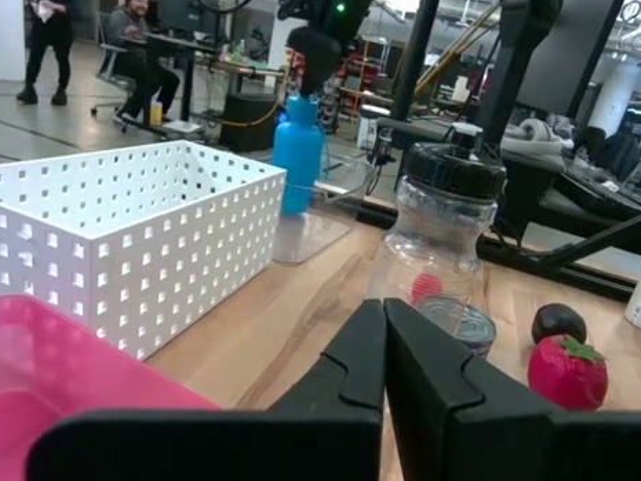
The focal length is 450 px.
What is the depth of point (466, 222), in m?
0.292
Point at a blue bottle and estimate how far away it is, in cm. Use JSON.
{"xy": [298, 153], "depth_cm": 67.9}
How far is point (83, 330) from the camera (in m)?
0.264
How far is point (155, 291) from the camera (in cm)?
33.3
